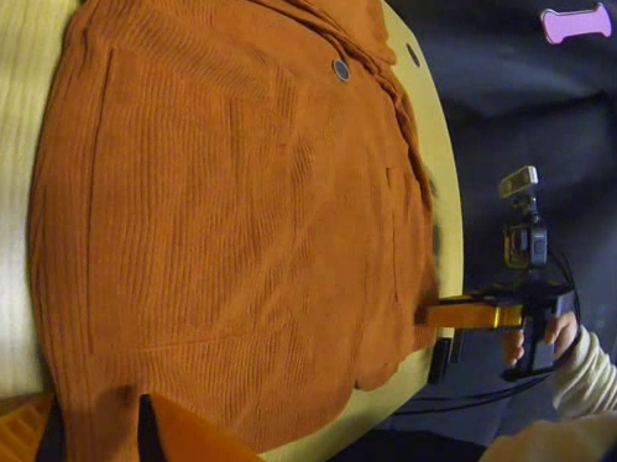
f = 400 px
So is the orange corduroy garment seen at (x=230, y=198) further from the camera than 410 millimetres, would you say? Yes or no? No.
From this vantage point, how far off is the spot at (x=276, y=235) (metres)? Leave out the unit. 0.218
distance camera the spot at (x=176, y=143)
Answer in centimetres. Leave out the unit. 16.0
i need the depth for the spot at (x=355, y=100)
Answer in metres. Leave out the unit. 0.348
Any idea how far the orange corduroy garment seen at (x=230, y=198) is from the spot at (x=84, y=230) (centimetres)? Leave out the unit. 8.0
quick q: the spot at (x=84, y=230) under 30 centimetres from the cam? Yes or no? Yes.
